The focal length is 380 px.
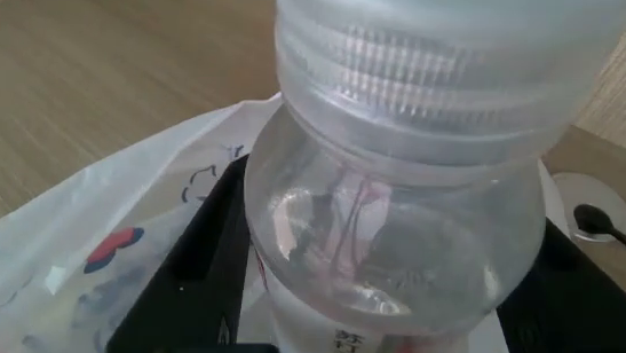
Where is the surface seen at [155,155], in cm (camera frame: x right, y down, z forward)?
(-7.5, -1.0, 17.9)

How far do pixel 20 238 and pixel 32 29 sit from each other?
33.6 centimetres

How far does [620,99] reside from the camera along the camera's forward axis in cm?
27.0

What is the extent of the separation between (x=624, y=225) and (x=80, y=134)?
39.9 cm

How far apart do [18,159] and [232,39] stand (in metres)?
0.209

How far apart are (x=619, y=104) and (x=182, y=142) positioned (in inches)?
12.26

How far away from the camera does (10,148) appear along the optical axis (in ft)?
0.939

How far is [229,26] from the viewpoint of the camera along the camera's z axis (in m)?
0.392

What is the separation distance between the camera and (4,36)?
38.8 centimetres

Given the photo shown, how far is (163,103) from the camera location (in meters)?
0.316

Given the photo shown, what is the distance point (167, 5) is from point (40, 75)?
153 millimetres

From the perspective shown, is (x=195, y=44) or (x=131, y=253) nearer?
(x=131, y=253)

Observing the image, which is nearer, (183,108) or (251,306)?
(251,306)

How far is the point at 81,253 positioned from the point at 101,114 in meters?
0.186

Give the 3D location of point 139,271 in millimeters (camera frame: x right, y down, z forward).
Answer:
(-85, 46, 185)

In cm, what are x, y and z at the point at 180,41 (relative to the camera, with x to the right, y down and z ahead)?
(-13.1, -13.4, 37.6)

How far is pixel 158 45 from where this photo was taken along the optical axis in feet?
1.221

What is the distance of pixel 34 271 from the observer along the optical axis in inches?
6.16

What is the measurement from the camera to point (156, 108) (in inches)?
12.31

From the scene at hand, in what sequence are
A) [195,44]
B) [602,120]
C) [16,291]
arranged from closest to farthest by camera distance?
1. [16,291]
2. [602,120]
3. [195,44]

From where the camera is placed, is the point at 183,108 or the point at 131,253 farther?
the point at 183,108

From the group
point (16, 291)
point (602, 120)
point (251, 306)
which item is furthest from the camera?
point (602, 120)

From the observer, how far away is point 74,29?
1.294 feet
